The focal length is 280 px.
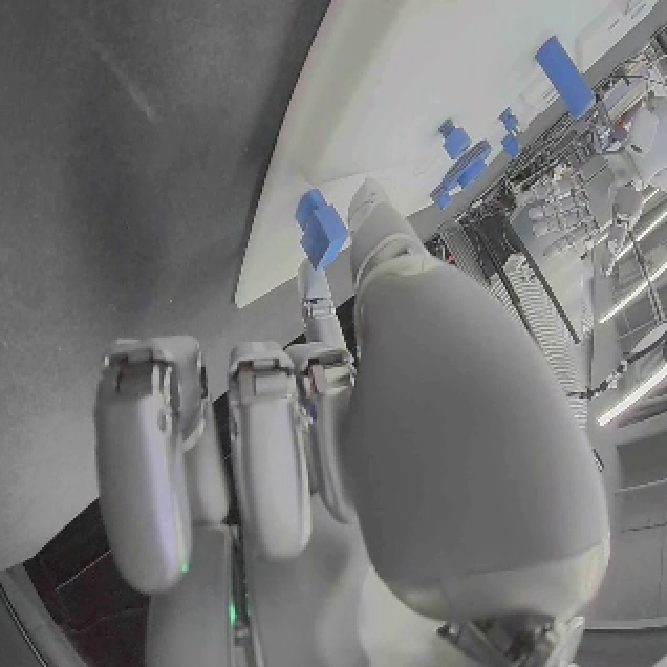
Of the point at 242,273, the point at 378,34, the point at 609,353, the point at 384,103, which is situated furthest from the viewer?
the point at 609,353

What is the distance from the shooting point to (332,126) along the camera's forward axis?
77 mm

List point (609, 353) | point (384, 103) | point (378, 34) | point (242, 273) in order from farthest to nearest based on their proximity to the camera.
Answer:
point (609, 353), point (242, 273), point (384, 103), point (378, 34)

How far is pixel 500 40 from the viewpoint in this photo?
0.071 meters

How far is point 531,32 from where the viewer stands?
72 millimetres

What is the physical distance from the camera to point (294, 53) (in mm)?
64

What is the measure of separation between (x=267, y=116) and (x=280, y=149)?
0.012 metres

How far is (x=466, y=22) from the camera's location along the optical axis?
56 mm

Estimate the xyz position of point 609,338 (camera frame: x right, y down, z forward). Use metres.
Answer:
(4.018, 0.134, 2.856)

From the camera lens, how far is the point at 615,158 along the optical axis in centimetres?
23.7

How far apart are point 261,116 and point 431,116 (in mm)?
73

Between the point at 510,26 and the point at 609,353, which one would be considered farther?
the point at 609,353

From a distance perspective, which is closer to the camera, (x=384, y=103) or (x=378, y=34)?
(x=378, y=34)

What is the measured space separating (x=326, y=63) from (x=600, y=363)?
13.904ft

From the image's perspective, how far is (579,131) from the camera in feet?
1.523

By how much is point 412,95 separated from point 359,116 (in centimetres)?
2.2

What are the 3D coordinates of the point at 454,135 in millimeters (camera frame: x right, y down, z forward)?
(56, -77, 114)

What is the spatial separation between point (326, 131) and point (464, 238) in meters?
1.374

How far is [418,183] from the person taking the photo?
226 mm

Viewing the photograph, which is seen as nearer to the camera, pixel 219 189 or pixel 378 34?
pixel 378 34

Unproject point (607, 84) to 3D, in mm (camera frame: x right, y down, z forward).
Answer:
(623, -476, 347)

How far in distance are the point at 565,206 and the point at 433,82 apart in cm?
40.3

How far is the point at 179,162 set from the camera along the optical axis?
0.072m
